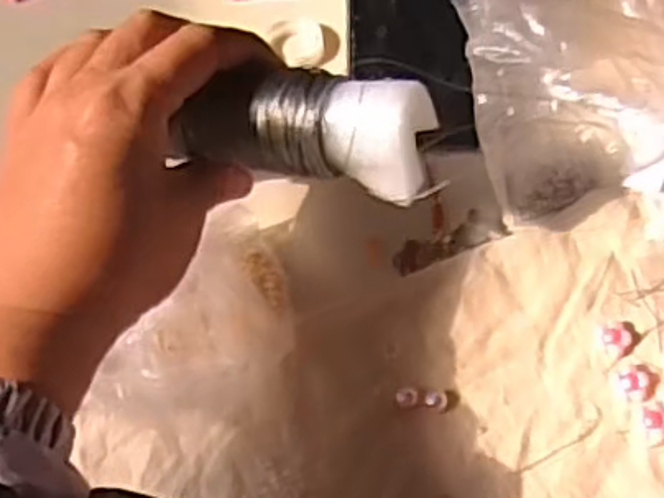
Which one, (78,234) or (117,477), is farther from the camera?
(117,477)

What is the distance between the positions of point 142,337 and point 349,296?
0.091 metres

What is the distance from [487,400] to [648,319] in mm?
78

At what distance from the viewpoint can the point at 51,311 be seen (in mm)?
304

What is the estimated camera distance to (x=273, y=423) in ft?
1.320

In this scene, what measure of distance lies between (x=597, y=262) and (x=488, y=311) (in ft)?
0.179

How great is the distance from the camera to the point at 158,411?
0.385 metres

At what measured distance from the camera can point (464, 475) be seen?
377mm

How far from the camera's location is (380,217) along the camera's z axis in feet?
1.483

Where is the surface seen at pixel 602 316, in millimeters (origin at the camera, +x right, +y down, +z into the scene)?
(117, 29, 403)

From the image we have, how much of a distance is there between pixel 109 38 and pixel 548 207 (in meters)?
0.208

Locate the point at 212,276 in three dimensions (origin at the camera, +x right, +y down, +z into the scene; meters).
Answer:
(-0.051, 0.012, 0.416)

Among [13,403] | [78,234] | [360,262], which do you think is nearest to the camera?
[13,403]

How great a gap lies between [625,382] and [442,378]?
7.6 cm

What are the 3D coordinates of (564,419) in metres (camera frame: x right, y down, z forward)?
(0.095, 0.070, 0.383)

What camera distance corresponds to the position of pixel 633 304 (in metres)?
0.404

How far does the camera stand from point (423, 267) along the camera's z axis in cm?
43.2

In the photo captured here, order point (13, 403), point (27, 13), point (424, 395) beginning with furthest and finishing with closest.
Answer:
point (27, 13), point (424, 395), point (13, 403)

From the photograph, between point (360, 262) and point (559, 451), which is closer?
point (559, 451)

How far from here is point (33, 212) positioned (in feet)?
1.068

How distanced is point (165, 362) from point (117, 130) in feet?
0.409

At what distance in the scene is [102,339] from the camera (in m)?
0.321

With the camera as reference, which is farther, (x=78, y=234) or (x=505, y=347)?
(x=505, y=347)
